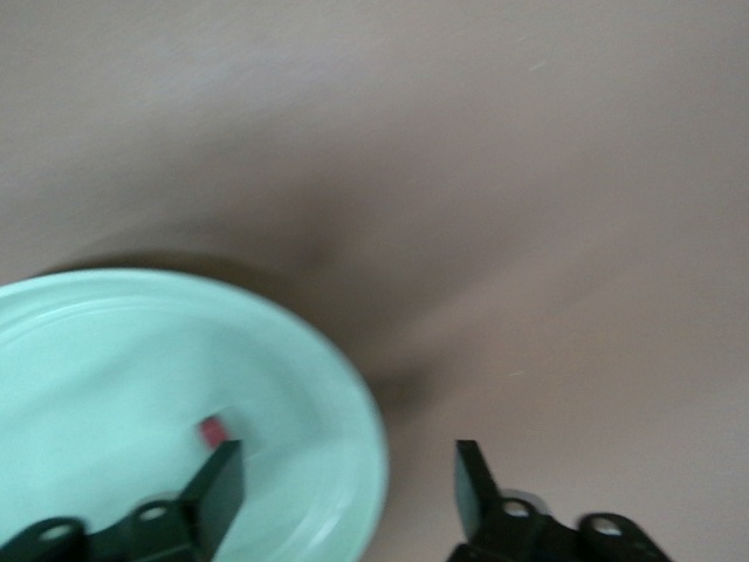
- how far forward along the tool axis is the pale mint-green plate seen at (118, 357) relative to the finger tips
Give it in centimeters. Just the number.
= 1.1
- How far must the end effector travel sideways and vertically to aim directly at the pale mint-green plate seen at (118, 357)? Give it in centimeters. Just the number. Use signs: + is left and down.
= 8.9, -3.4
